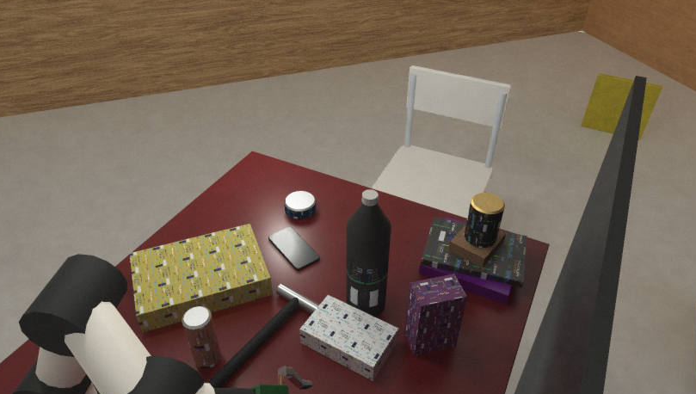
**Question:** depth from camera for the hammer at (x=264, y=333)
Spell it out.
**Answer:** one hundred seven centimetres

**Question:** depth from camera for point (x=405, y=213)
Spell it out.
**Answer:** one hundred forty centimetres

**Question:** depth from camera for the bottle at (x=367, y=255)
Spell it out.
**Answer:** one hundred one centimetres

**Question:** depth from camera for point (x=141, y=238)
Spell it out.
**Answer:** two hundred fifty-eight centimetres

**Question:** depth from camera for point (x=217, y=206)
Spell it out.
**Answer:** one hundred forty-two centimetres

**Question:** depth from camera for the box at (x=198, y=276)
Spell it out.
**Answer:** one hundred fifteen centimetres

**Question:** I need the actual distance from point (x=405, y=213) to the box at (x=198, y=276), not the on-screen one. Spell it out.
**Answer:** fifty-six centimetres

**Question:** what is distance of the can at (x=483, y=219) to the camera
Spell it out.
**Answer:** one hundred thirteen centimetres

